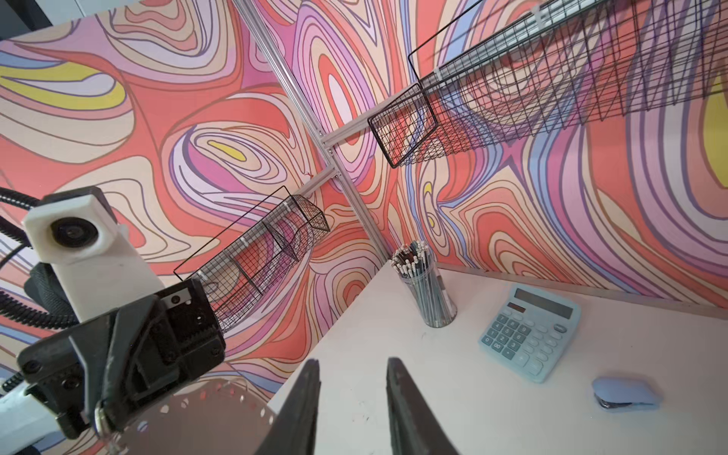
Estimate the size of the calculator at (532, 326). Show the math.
Real size ≈ 15.4 cm
Edges: (508, 367), (553, 294)
Size in pixels = √((553 − 508)² + (367 − 294)²) = 86 px
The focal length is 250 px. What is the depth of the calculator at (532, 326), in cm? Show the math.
Depth = focal length × real size ÷ size in pixels = 250 × 15.4 ÷ 86 = 44.8 cm
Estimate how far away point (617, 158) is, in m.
0.376
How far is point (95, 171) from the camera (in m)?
0.568
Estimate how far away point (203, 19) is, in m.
0.678
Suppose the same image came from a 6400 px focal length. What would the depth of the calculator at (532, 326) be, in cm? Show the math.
Depth = focal length × real size ÷ size in pixels = 6400 × 15.4 ÷ 86 = 1146.0 cm
